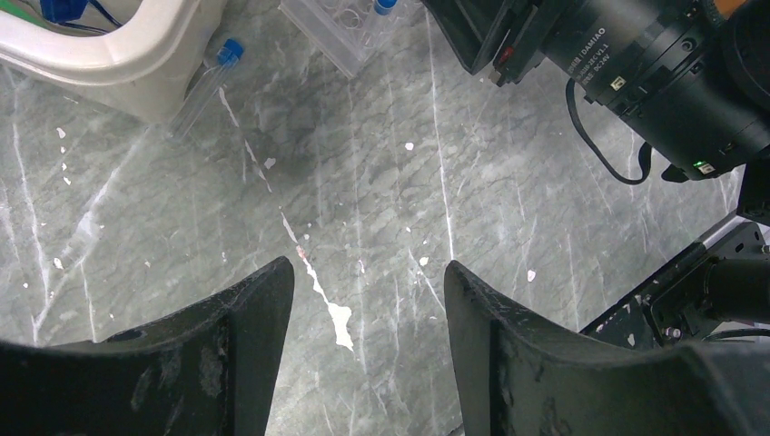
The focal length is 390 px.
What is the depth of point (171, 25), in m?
0.14
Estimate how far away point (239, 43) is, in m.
0.29
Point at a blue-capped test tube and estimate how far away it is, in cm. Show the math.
Pixel: (231, 52)
Edge pixels: (171, 138), (238, 42)
Size in pixels = √((238 − 171)² + (138 − 42)²) = 117 px
Real size ≈ 8.2 cm
Distance = focal length × real size ÷ size in pixels = 390 × 8.2 ÷ 117 = 27.3 cm
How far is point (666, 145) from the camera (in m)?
0.19
